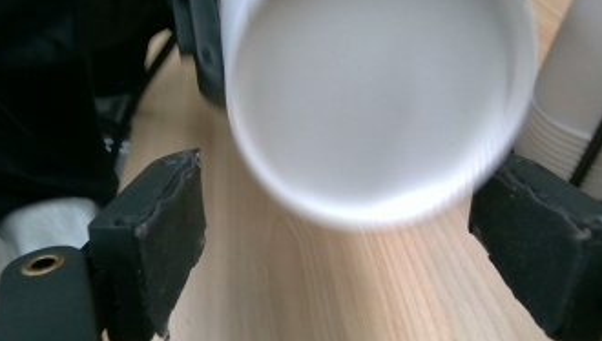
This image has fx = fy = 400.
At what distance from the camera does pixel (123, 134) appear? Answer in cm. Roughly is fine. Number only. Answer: 38
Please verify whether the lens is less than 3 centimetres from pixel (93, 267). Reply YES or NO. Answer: NO.
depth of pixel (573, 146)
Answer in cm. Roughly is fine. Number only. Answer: 21
